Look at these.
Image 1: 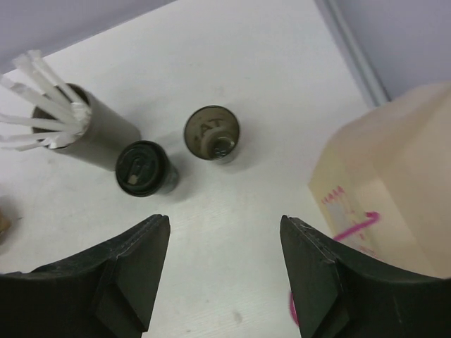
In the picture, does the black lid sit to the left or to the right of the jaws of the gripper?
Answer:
Left.
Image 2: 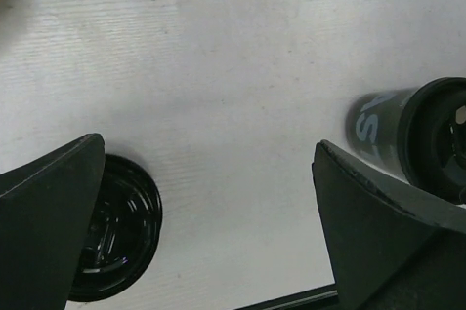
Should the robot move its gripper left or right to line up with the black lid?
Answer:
Right.
